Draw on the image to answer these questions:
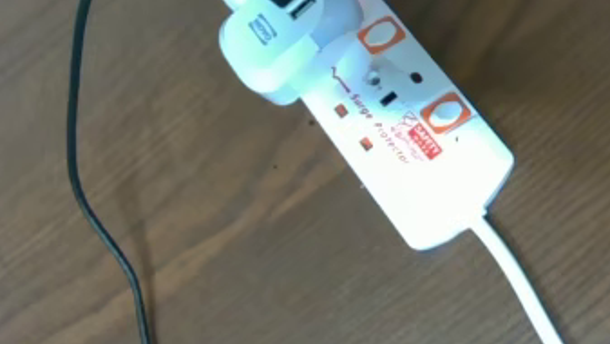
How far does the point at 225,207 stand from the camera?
0.34 m

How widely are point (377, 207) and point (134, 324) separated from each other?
0.16 metres

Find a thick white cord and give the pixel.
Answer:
(543, 324)

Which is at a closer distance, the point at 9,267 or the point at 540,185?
the point at 540,185

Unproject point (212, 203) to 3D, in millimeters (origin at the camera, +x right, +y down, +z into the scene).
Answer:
(-53, 19, 345)

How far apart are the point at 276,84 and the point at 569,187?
0.497 ft

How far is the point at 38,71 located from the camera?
407mm

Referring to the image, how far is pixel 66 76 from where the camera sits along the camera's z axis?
39.8cm

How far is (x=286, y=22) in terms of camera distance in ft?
0.92

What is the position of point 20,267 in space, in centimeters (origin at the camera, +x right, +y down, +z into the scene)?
(-18.3, 6.2, 38.1)

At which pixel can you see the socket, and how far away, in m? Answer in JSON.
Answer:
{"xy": [402, 114], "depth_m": 0.290}

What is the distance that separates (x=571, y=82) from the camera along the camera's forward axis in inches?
11.51

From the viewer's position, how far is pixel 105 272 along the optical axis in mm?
359

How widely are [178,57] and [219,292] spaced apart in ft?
0.49

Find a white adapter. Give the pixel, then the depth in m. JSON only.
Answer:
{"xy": [268, 31], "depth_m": 0.283}

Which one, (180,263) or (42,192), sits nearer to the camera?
(180,263)

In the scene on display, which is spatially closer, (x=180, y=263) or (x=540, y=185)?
(x=540, y=185)

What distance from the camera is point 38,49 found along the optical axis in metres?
0.41

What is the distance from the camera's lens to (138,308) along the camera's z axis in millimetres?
345

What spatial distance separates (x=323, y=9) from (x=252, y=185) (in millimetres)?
110
